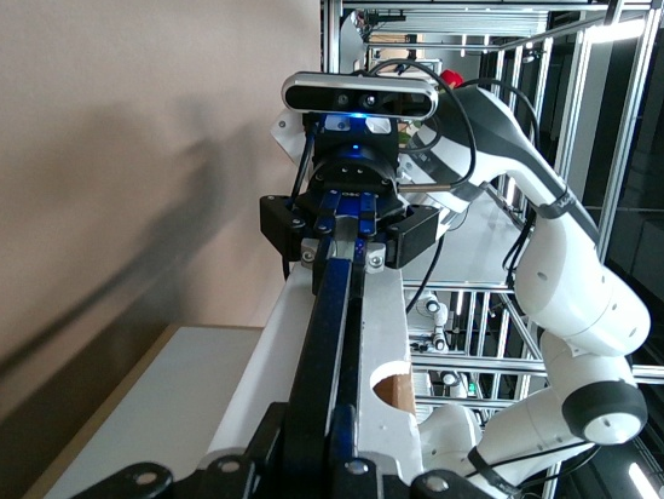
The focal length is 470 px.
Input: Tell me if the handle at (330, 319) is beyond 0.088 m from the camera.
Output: Yes.
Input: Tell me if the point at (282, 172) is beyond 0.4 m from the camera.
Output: Yes.
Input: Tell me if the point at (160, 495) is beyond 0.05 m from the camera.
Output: Yes.
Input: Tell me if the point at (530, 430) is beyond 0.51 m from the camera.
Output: Yes.
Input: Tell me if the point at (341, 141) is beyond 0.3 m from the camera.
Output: Yes.
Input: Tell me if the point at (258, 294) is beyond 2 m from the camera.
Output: No.
